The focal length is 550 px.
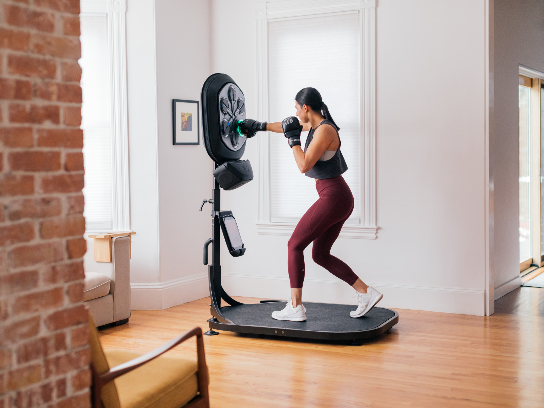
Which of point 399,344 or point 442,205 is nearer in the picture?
point 399,344

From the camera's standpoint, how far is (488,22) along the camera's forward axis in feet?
13.9

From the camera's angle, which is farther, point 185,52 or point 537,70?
point 537,70

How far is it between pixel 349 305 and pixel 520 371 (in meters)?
1.47

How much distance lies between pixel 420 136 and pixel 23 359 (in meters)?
3.73

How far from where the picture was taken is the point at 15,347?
1.44m

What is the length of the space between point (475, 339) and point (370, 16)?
8.98 feet

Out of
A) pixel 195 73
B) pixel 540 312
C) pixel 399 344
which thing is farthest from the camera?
pixel 195 73

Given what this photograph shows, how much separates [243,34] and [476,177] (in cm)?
250

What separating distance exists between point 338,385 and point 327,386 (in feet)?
0.19

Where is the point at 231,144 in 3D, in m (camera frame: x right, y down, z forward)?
(-0.29, -0.42, 3.88)

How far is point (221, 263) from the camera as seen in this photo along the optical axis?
5406 mm

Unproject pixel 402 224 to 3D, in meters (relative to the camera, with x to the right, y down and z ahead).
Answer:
(1.11, 0.18, 4.61)

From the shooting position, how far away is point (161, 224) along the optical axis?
15.7 feet

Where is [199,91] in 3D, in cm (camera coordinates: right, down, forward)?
(-68, -105, 517)

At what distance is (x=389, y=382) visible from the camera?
2942 mm

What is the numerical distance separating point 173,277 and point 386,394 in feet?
8.59

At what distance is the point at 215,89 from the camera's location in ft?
12.1

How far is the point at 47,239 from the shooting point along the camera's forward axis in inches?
59.8

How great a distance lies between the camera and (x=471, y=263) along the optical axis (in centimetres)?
440

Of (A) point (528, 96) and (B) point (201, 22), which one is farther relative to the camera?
(A) point (528, 96)

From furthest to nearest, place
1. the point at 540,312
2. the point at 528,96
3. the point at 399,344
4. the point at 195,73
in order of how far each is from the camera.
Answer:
the point at 528,96 > the point at 195,73 > the point at 540,312 > the point at 399,344

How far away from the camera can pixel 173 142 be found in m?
4.88
